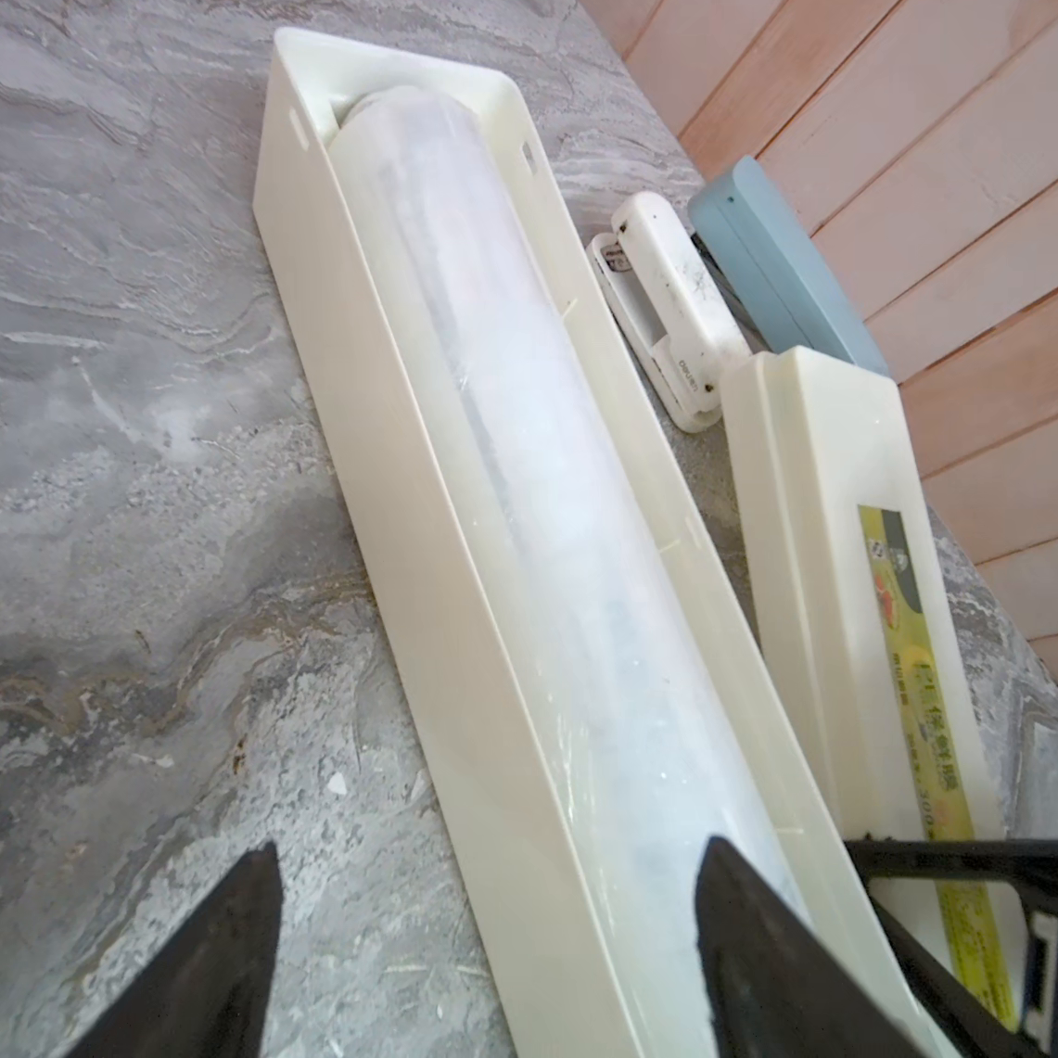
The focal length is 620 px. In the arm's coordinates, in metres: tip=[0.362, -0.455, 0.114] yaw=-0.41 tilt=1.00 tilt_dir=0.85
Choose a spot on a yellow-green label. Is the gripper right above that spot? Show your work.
Yellow-green label: pixel (969, 916)
Going straight down, the gripper lands at: (336, 859)
Gap right in the picture ≈ 0.184 m
Gap up in the picture ≈ -0.016 m
Picture right, in the arm's axes = (cos(yaw), sin(yaw)) = (cos(-0.41), sin(-0.41)) = (0.917, -0.399)
Picture up, in the arm's axes = (-sin(yaw), cos(yaw)) = (0.399, 0.917)
Move = gap right · picture right + gap up · picture up = 0.184 · (0.917, -0.399) + (-0.016) · (0.399, 0.917) = (0.162, -0.088) m
Target = tip + move = (0.362, -0.455) + (0.162, -0.088) = (0.524, -0.543) m
Length of the move = √(0.162² + (-0.088)²) = 0.184 m
Lined up (within 0.02 m)? 0.184 ≥ 0.02, so no
